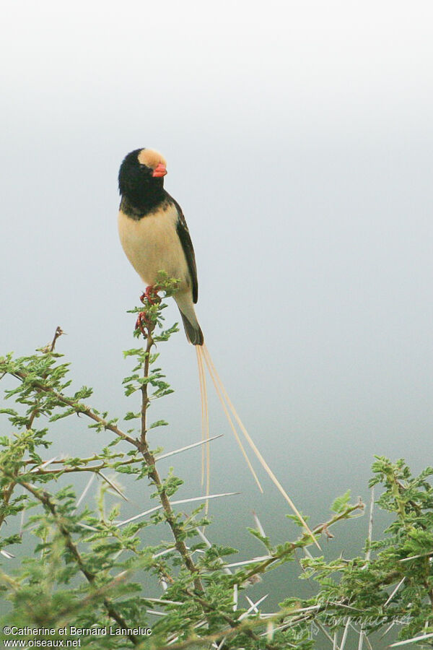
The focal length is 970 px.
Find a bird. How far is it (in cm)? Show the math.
Location: (175, 257)
Edges: (126, 156), (317, 543)
Apparent size = sqrt((317 - 126)^2 + (543 - 156)^2) = 432 px
Physical size: about 24.0 cm
Depth = focal length * physical size / apparent size = 970 * 24.0 / 432 = 53.9 cm
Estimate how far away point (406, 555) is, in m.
0.342
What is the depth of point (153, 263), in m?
0.542
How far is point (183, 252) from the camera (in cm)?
55.5
